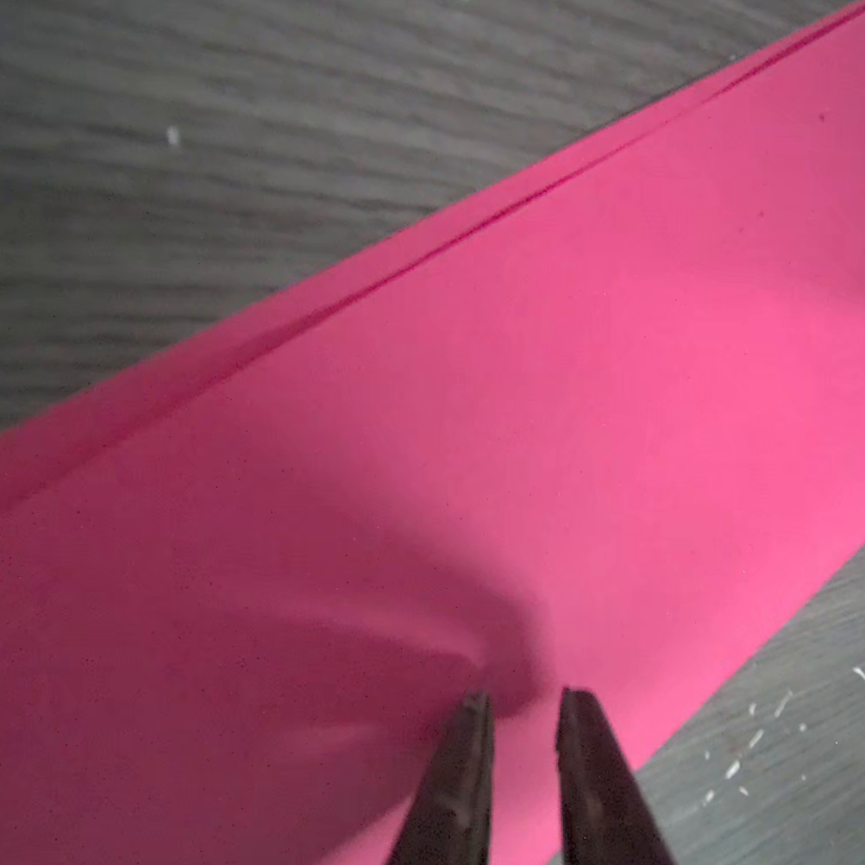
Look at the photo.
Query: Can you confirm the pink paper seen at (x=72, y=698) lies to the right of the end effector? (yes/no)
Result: No
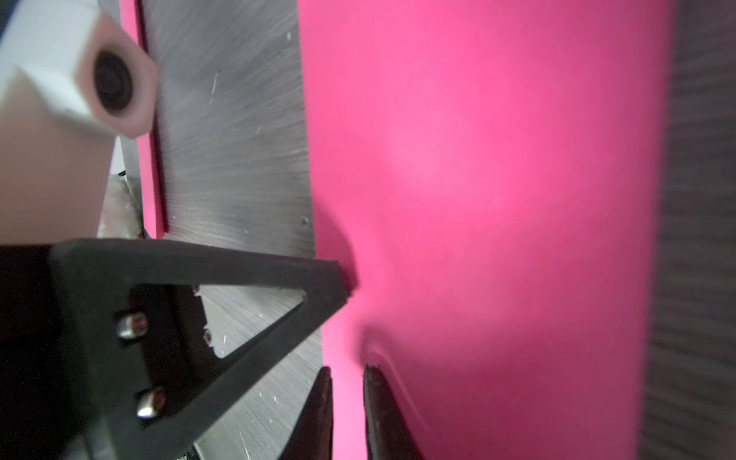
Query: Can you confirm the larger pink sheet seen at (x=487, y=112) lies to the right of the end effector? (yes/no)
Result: Yes
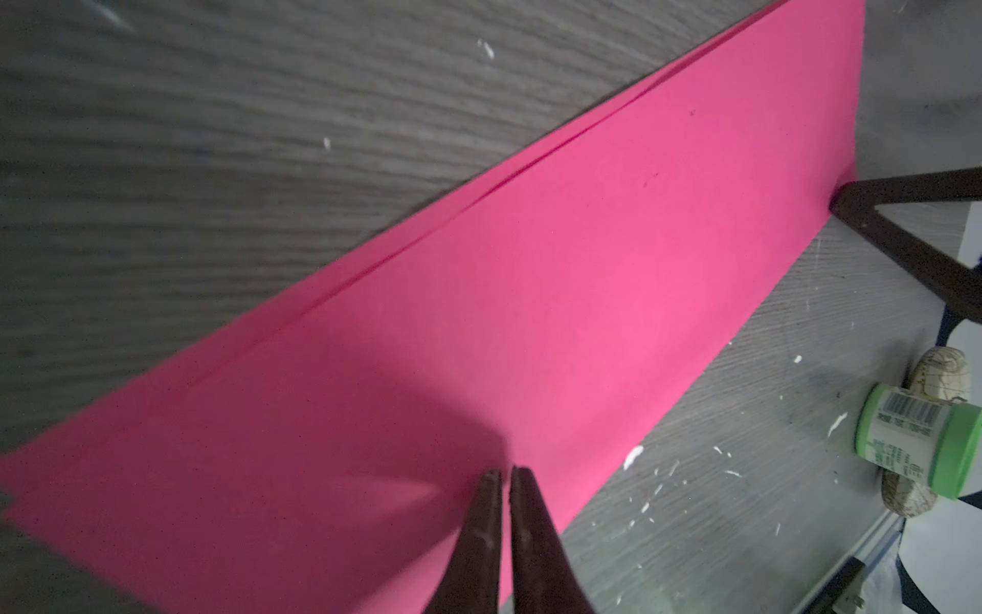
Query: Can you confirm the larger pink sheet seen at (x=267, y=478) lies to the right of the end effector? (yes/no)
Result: No
